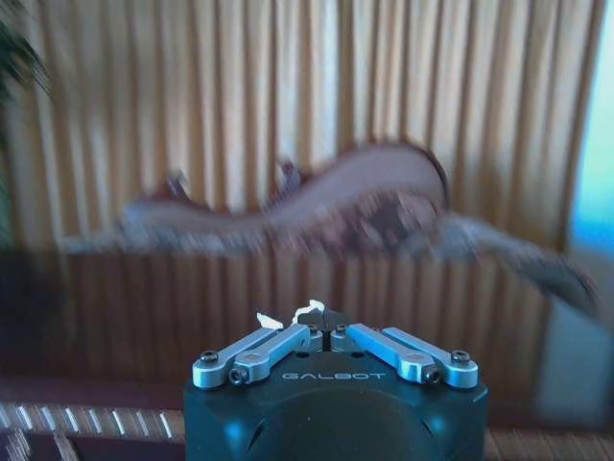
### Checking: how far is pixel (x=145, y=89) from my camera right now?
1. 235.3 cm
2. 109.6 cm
1

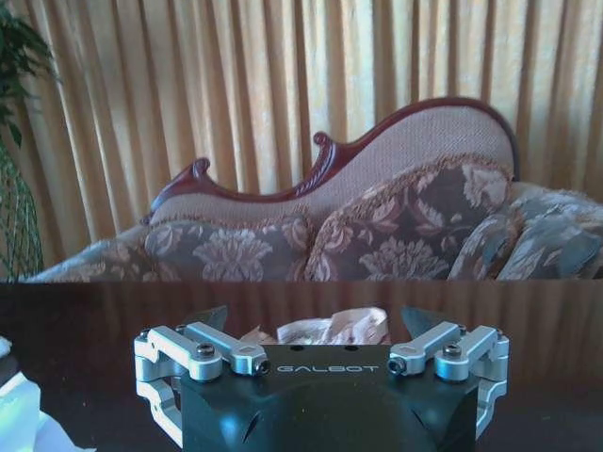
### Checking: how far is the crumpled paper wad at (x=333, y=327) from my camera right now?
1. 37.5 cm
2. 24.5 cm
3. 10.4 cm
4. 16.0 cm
1

